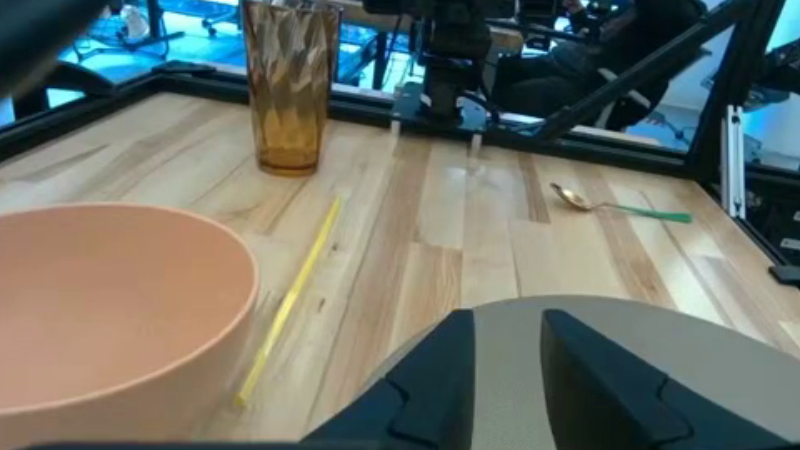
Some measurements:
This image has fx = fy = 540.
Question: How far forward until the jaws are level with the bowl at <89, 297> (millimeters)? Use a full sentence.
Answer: In the gripper's forward direction, the gap from the tips to the bowl at <89, 297> measures 164 millimeters.

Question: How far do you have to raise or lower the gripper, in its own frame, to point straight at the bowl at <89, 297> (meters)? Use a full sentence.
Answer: The up/down offset of the bowl at <89, 297> from the tool axis, in the end effector's frame, is 0.070 meters down.

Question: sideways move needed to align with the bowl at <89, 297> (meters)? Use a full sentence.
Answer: Relative to the jaws, the side-to-side position of the bowl at <89, 297> is 0.212 meters left.

